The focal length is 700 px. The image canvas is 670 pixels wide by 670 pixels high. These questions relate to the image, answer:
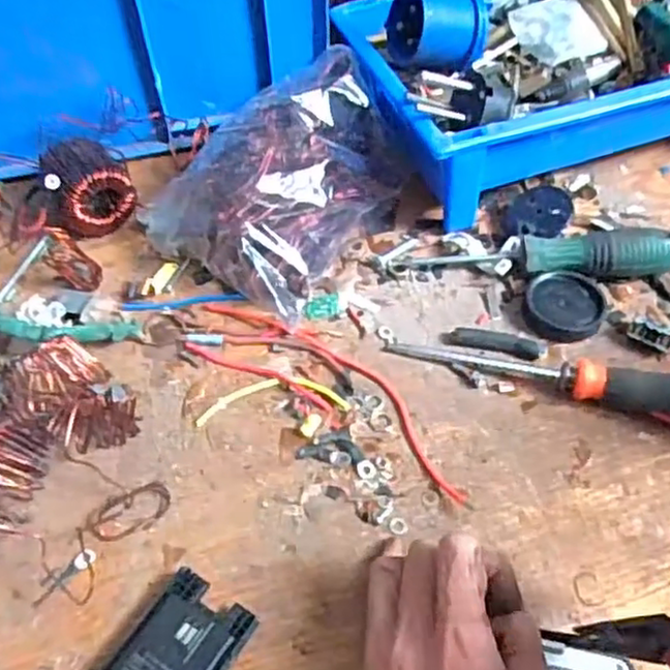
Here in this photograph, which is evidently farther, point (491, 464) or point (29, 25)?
point (29, 25)

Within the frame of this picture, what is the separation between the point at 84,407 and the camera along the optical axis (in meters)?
0.413

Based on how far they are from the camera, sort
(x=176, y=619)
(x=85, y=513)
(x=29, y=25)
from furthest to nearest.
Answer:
1. (x=29, y=25)
2. (x=85, y=513)
3. (x=176, y=619)

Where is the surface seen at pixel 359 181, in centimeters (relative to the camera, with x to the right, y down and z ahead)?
(1.8, -11.3, 51.3)

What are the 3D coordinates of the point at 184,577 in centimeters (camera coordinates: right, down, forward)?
(-7.8, 12.6, 36.5)

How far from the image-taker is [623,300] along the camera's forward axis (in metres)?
0.487

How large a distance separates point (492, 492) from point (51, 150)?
1.297ft

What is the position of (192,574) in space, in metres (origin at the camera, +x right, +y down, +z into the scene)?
(-0.074, 0.125, 0.365)

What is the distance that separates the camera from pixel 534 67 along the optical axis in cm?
55.0

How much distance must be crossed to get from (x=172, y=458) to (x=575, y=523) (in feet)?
0.775

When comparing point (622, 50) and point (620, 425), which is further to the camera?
point (622, 50)

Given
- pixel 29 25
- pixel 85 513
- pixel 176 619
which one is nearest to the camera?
pixel 176 619

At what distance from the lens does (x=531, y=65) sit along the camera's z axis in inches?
21.67

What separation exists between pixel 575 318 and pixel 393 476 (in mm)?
166

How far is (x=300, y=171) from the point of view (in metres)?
0.481

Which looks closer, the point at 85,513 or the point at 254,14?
the point at 85,513

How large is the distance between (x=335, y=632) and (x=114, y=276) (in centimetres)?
30.7

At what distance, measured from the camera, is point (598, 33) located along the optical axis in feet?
1.832

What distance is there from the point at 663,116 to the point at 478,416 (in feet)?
0.972

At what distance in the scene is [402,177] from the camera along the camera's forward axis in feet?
1.768

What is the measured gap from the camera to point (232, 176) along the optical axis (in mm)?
505

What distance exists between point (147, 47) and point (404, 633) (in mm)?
450

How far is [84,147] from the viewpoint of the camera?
1.727 feet
